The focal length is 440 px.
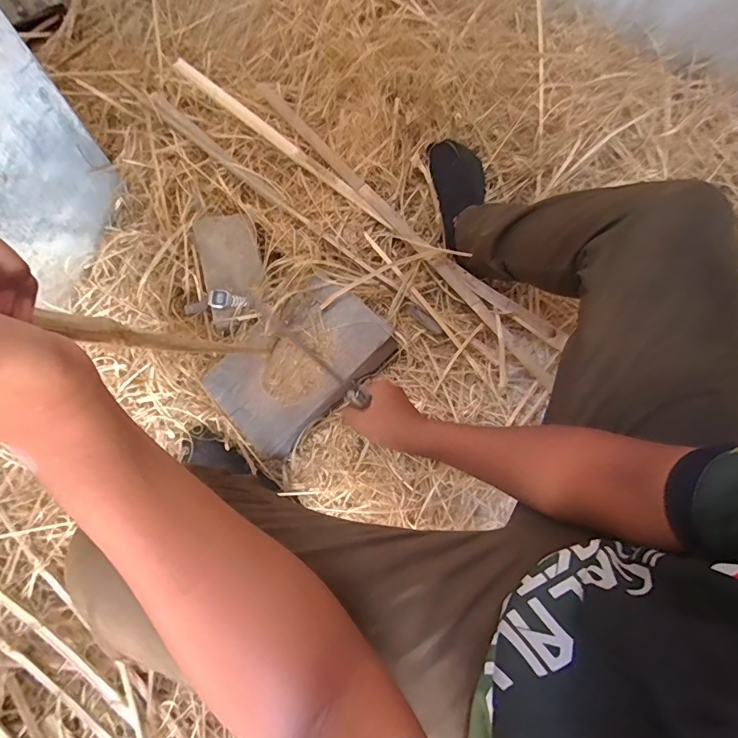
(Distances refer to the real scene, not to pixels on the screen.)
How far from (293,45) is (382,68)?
0.212m

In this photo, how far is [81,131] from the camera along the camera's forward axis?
68.1 centimetres

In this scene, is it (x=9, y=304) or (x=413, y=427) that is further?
(x=413, y=427)

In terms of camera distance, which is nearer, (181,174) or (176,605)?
(176,605)

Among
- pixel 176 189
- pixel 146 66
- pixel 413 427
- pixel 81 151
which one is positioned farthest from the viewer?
pixel 146 66

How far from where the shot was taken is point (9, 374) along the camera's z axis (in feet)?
0.565

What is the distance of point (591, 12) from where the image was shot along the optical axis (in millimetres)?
855

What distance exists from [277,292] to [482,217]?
0.362 m

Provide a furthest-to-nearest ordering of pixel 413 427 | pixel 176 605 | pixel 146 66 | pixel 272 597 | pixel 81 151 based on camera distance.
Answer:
pixel 146 66, pixel 81 151, pixel 413 427, pixel 272 597, pixel 176 605

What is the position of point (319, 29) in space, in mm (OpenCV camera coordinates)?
(-92, -634, 824)

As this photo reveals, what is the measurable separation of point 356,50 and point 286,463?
2.384ft

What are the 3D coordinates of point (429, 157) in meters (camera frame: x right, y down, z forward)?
(0.108, -0.377, 0.788)

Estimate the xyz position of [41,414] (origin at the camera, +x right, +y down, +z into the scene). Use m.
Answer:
(-0.138, 0.019, 0.187)

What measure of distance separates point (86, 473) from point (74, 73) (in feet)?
4.162

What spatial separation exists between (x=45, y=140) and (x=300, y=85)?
46.2 cm

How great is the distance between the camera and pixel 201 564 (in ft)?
0.746

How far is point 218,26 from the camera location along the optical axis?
1.003m

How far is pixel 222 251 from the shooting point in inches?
30.79

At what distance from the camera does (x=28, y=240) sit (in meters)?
0.674

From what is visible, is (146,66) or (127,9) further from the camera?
(127,9)

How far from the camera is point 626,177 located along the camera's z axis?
2.727 feet

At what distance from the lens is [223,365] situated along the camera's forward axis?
2.359ft

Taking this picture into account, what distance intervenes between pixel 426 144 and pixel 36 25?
3.303ft
